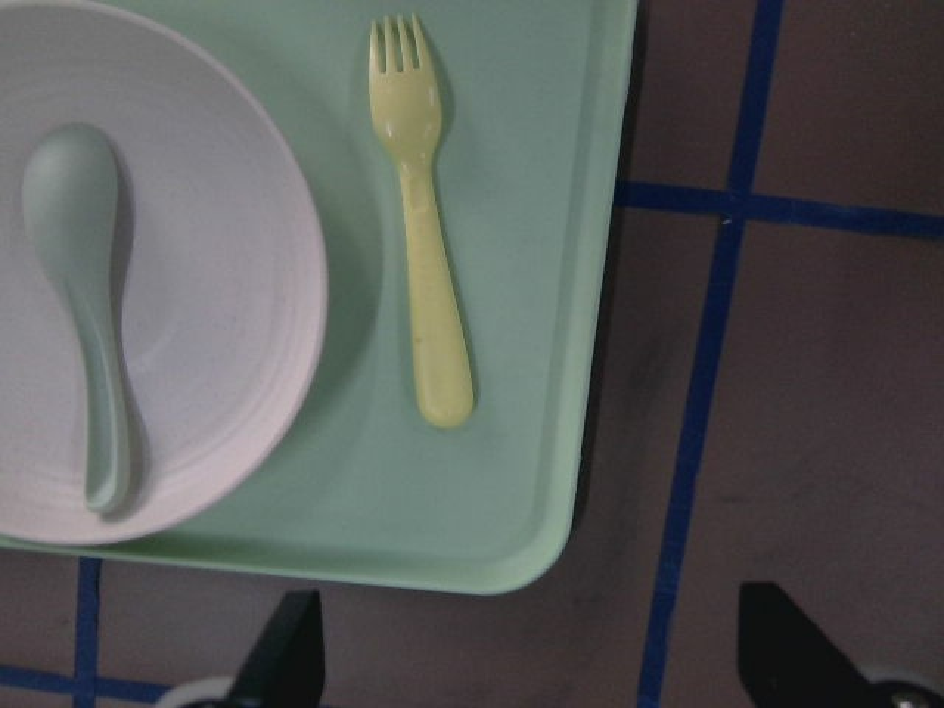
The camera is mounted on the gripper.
Along the approach vector, what's the offset from the TCP to the spoon seen at (70, 177)?
Answer: 101 millimeters.
What is the fingertip distance to the plate seen at (221, 269)?
Answer: 178 millimeters.
fingers to the fork seen at (401, 74) how far
Answer: 191 millimeters.
